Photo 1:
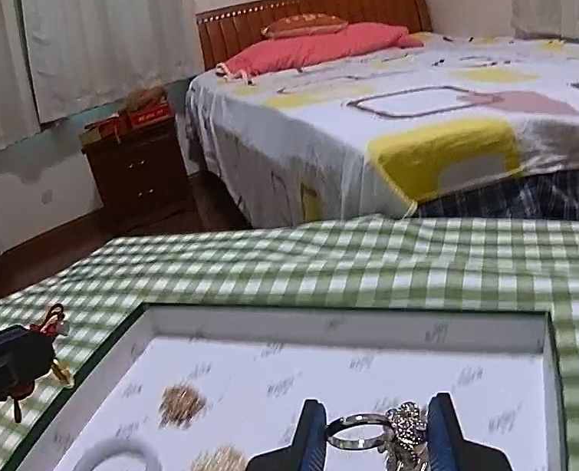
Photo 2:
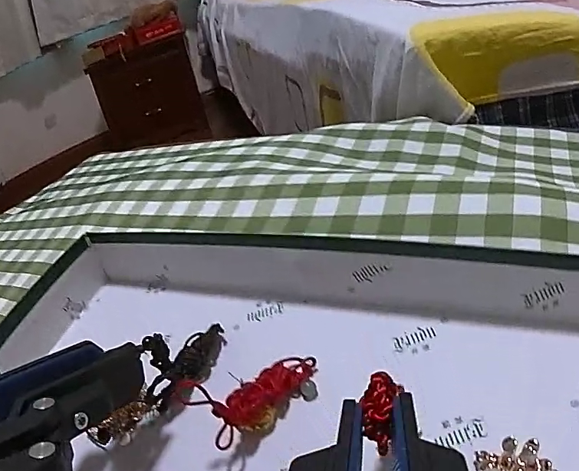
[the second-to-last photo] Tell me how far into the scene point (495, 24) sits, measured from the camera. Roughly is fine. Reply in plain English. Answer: Estimated at 2.1 metres.
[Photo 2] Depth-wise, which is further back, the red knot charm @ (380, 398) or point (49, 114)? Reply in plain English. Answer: That would be point (49, 114).
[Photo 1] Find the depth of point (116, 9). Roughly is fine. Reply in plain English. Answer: Close to 2.1 metres.
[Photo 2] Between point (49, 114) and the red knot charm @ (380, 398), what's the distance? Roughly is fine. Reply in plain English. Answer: 2.6 metres or so.
